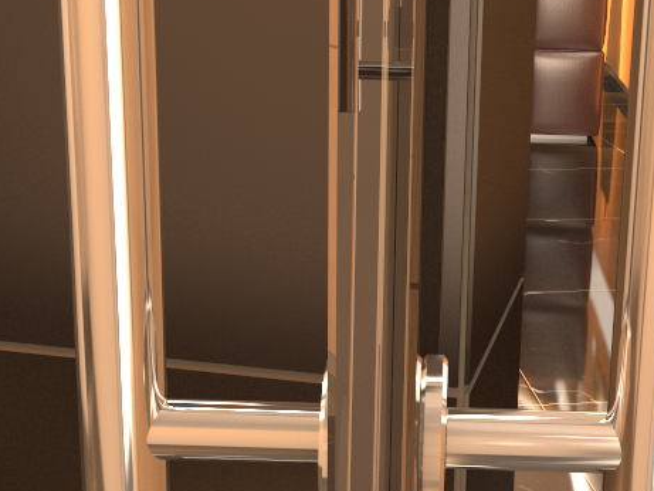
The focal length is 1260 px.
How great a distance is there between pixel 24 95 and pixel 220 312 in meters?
0.28

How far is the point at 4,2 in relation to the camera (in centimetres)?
123

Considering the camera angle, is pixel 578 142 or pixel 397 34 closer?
pixel 397 34

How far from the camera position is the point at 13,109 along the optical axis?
49.7 inches

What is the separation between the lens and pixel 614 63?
9.16 metres

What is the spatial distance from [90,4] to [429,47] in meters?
0.09

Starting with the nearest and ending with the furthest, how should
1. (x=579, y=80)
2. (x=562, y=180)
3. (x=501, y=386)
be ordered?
1. (x=501, y=386)
2. (x=562, y=180)
3. (x=579, y=80)

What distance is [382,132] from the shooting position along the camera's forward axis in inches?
10.5

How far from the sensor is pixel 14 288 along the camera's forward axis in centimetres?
132

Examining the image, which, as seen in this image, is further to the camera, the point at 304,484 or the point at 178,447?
the point at 304,484

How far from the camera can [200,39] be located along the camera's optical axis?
1.19 metres

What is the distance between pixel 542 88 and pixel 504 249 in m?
5.87

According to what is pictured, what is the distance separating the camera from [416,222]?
10.7 inches

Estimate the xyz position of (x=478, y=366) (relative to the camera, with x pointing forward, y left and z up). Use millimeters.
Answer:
(1288, -156, -125)

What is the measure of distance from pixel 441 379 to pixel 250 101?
87 cm

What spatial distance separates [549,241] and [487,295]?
392 cm

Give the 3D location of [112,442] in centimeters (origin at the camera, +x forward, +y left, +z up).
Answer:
(36, 6, -5)

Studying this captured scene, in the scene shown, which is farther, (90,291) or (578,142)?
(578,142)

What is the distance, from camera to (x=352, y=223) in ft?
0.90

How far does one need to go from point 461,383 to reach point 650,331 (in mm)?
885

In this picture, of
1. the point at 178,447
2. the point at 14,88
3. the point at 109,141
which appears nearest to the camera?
the point at 109,141

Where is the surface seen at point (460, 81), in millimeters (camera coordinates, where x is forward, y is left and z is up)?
(1127, -120, 148)

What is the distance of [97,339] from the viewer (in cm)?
35
